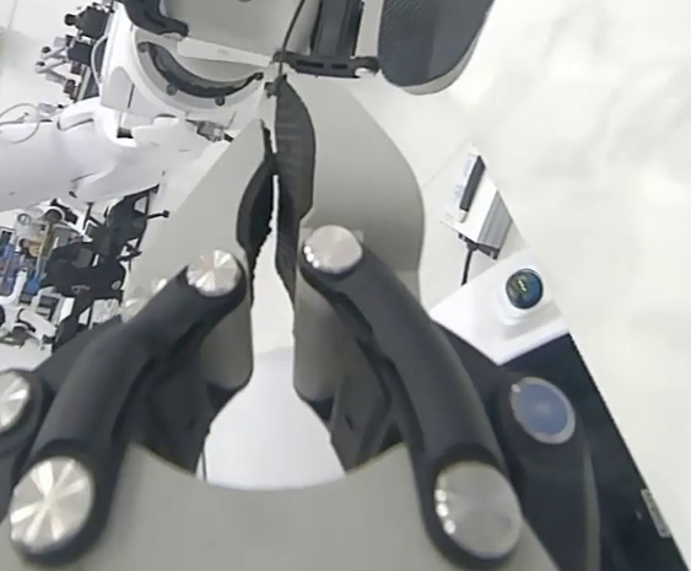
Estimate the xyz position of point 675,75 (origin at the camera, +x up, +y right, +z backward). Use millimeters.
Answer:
(98, 153, -255)

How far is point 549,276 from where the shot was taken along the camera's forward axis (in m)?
0.30

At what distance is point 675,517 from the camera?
0.25 meters

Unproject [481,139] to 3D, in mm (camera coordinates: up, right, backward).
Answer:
(96, 89, -356)

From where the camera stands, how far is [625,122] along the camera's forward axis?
0.900 feet

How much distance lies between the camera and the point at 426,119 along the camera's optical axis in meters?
1.63

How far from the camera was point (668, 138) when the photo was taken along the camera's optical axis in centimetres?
25.7

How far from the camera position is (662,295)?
10.18 inches

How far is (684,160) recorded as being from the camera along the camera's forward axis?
25.1 cm

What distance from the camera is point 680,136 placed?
0.25 m

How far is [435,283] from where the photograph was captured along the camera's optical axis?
1562 millimetres

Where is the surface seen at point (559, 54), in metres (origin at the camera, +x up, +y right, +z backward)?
(0.133, 0.125, -0.309)
